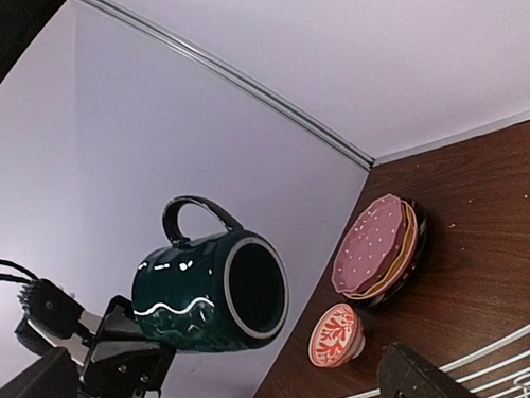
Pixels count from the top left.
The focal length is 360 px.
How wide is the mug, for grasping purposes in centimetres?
11.0 centimeters
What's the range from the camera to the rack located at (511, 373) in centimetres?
25.8 centimeters
